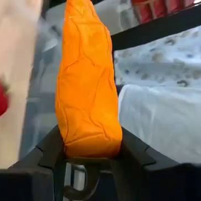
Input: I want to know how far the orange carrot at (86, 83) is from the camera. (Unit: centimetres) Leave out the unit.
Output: 9
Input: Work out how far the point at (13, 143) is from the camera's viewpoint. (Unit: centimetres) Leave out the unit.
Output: 32
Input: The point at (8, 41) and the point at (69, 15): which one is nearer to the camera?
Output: point at (69, 15)
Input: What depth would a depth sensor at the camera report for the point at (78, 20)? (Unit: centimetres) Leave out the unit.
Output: 10
